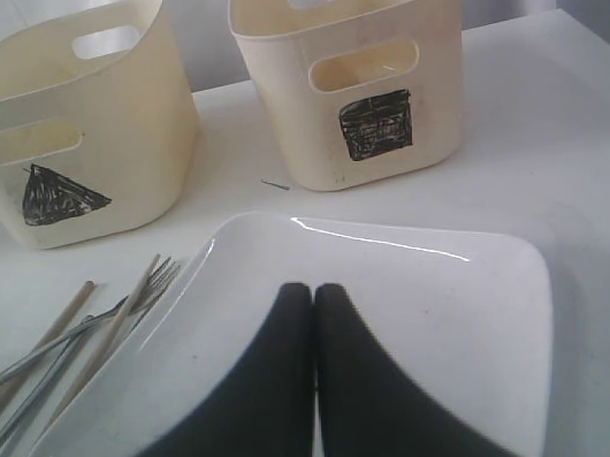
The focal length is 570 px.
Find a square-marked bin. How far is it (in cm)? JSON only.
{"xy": [356, 74], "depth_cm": 55.2}
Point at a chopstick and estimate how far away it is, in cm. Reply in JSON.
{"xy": [18, 381], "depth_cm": 33.5}
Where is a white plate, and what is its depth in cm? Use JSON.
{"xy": [456, 303], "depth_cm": 30.0}
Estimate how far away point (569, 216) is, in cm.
33.7
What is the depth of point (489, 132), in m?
0.439
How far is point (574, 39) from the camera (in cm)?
54.3
